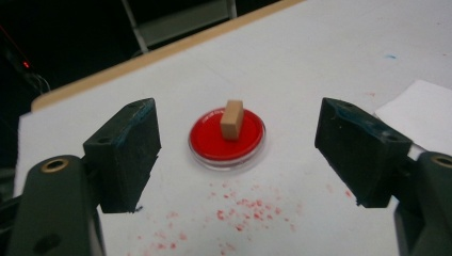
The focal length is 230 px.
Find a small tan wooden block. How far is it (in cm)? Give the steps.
Location: (231, 121)
Opposite edges: (227, 139), (235, 100)
Apparent size = √((235 − 227)² + (139 − 100)²) = 40 px
True size ≈ 4.0 cm
Distance = focal length × true size / apparent size = 230 × 4.0 / 40 = 23.0 cm
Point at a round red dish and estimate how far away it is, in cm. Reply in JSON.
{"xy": [215, 150], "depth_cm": 22.2}
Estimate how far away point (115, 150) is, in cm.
7.1
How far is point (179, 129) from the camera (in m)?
0.272
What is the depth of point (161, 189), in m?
0.215
